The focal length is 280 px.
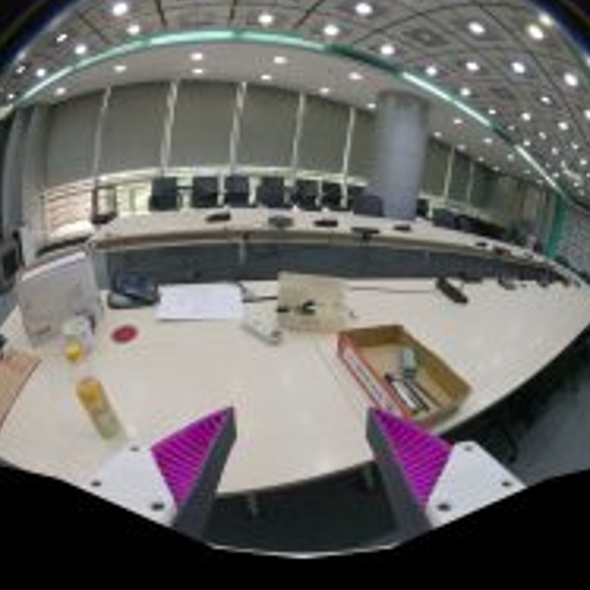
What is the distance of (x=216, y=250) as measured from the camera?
2236 mm

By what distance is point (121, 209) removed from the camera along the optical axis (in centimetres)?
431.5

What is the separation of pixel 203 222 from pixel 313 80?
396.9 centimetres

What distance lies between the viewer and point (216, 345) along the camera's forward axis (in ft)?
2.479

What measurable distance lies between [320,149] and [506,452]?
6378 millimetres

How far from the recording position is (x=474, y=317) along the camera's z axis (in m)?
1.094

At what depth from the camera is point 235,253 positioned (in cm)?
231.9

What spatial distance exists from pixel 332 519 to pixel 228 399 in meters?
0.956

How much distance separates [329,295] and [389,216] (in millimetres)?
4196

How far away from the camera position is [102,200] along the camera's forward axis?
402.6 cm

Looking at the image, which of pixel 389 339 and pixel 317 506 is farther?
pixel 317 506

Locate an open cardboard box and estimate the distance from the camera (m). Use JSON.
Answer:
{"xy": [405, 370], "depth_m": 0.702}

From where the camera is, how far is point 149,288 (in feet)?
3.051

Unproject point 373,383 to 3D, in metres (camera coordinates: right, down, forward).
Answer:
(0.188, 0.210, 0.618)

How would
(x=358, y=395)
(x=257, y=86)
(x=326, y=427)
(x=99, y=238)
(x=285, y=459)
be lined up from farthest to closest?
1. (x=257, y=86)
2. (x=99, y=238)
3. (x=358, y=395)
4. (x=326, y=427)
5. (x=285, y=459)

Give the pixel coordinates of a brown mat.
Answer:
(4,389)

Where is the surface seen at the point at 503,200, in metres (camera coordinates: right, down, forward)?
(7.692, -3.670, 7.590)

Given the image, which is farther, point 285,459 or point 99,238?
point 99,238

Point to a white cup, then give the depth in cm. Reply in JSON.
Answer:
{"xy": [80, 332], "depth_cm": 58.6}

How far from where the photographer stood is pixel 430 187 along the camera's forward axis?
7267 mm
